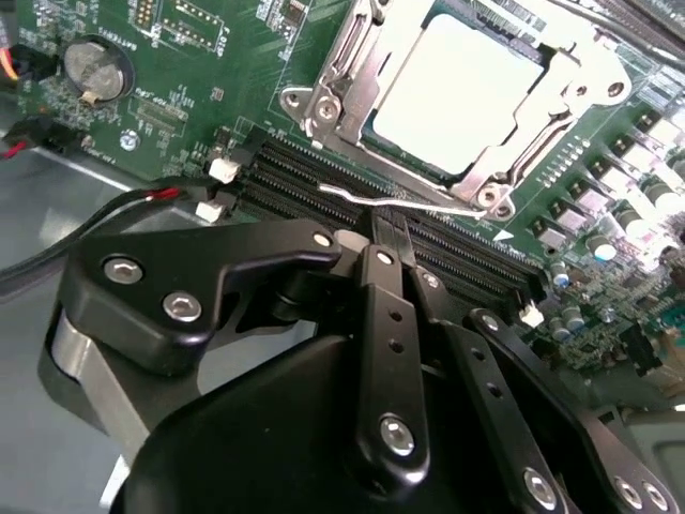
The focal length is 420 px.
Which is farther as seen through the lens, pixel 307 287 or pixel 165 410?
pixel 307 287

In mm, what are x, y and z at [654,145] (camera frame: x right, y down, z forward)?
(110, -38, 147)

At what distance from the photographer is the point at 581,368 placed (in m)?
0.232

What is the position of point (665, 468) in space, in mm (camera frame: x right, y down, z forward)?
(126, 83, 164)

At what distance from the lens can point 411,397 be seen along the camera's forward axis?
0.072m

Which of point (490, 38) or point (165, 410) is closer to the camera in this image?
point (165, 410)

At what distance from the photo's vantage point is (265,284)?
108mm

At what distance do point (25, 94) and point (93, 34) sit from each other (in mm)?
42

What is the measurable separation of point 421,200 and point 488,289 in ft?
0.190

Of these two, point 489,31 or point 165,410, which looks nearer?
point 165,410

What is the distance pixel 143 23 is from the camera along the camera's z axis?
14.0cm

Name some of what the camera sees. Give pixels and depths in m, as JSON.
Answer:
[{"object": "bright metal cpu cover", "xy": [340, 87], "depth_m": 0.143}]

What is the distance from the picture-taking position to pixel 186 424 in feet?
0.191

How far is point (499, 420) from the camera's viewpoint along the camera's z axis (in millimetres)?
75

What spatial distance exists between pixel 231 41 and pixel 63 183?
0.087 metres

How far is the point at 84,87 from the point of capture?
15.0 cm

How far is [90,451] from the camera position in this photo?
109mm

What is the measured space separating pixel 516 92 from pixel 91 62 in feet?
0.471
